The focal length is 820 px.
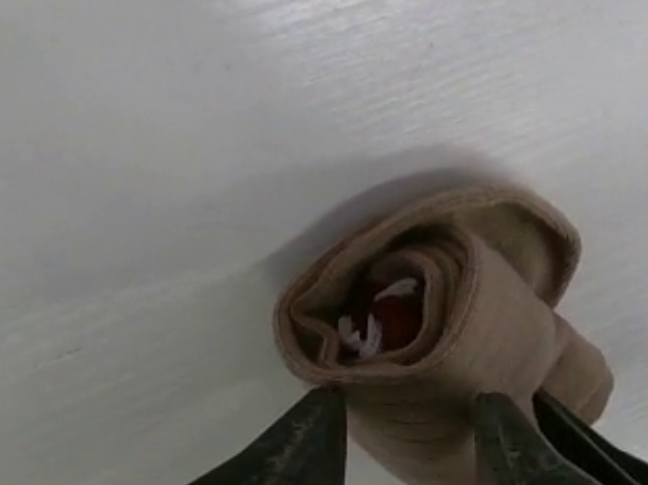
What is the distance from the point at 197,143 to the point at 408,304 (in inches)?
2.09

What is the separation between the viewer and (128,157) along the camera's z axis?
150mm

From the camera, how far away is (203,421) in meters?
0.190

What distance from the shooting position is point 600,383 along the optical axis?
199 millimetres

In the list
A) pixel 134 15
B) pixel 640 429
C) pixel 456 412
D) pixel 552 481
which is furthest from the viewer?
pixel 640 429

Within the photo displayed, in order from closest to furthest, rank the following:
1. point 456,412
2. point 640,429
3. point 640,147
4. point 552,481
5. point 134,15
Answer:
point 552,481 < point 134,15 < point 456,412 < point 640,147 < point 640,429

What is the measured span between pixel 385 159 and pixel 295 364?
4.6cm

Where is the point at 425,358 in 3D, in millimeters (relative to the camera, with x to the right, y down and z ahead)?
(20, 23, 158)

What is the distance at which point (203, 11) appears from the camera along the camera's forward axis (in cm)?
14.1

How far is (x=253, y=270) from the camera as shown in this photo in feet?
0.567

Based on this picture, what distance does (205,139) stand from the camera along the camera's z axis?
15.3 centimetres

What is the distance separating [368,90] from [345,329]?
0.163 feet

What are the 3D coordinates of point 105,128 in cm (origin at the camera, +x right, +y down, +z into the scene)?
(-3.6, -1.9, 14.6)

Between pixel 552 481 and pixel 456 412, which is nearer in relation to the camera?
pixel 552 481

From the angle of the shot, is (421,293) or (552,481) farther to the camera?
(421,293)

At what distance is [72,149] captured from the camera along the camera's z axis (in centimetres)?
14.6

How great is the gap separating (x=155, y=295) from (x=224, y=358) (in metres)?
0.024

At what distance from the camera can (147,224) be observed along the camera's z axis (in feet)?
0.519

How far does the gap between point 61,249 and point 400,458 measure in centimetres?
7.9

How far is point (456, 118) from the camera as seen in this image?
0.562 ft

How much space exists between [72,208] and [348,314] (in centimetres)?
6.0

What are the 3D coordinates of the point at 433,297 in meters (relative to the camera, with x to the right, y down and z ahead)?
(0.022, 0.011, 0.164)

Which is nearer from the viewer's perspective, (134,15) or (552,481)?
(552,481)
